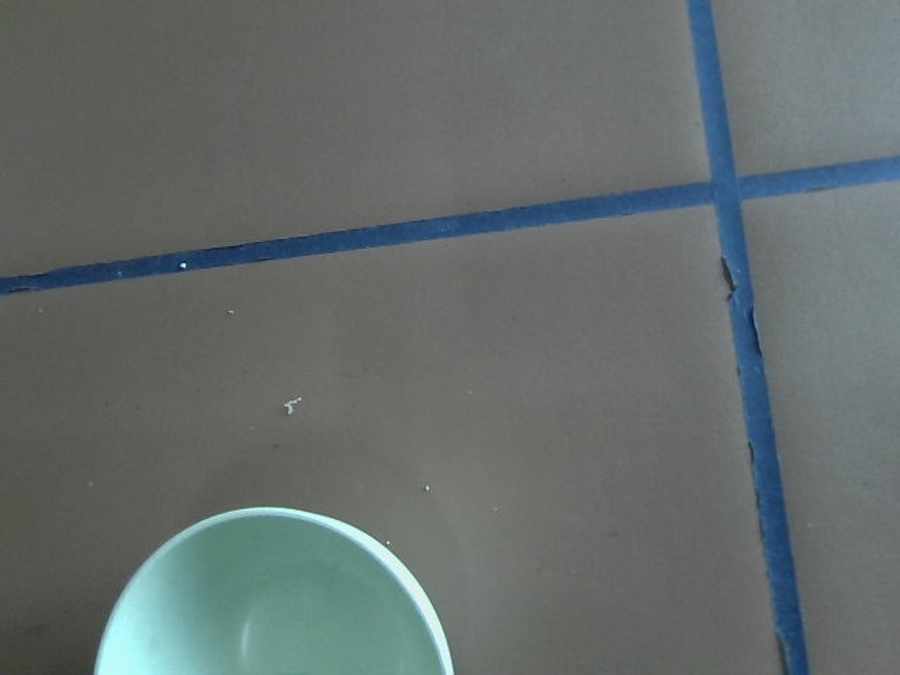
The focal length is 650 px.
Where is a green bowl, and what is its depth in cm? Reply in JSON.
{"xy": [260, 591], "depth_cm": 27.8}
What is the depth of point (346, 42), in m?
0.316
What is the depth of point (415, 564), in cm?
28.1
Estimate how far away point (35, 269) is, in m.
0.332
